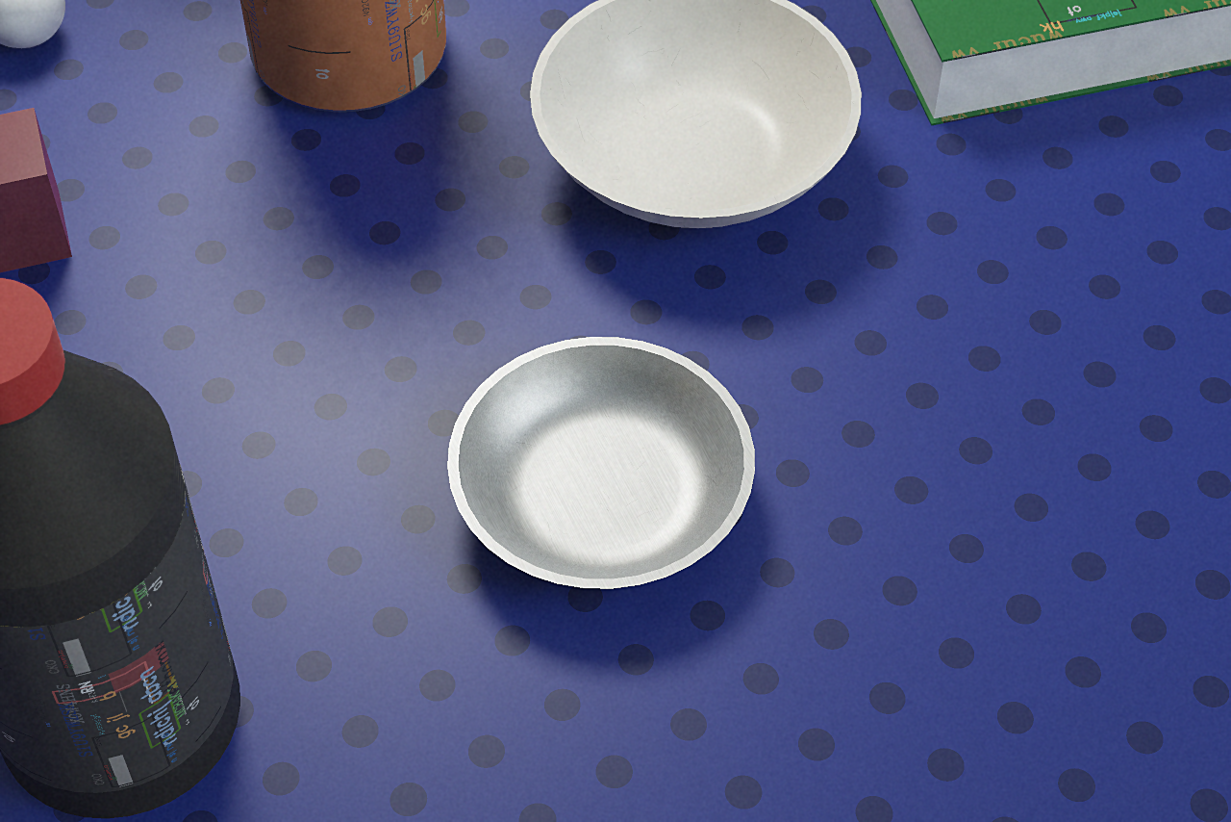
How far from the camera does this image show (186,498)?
0.52 m

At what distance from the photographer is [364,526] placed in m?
0.63

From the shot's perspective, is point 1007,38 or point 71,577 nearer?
point 71,577

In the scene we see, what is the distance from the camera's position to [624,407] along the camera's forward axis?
2.134 feet

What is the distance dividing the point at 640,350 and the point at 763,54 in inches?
5.19

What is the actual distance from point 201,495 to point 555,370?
0.11 m

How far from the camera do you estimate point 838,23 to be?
75.3 centimetres

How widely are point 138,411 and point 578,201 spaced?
23.4cm

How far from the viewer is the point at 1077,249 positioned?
2.275 feet

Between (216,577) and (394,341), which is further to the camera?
(394,341)

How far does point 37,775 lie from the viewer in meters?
0.56

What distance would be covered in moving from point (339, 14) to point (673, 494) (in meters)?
0.19

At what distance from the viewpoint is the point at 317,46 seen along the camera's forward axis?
69.9cm

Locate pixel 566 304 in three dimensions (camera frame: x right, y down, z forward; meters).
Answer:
(-0.015, -0.033, 0.680)

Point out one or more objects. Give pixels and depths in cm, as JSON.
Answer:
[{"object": "bowl", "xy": [601, 462], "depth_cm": 64.0}]

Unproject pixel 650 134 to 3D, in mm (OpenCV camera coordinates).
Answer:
(11, -90, 717)

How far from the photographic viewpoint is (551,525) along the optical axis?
2.057ft

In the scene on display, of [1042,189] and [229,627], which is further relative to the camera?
[1042,189]
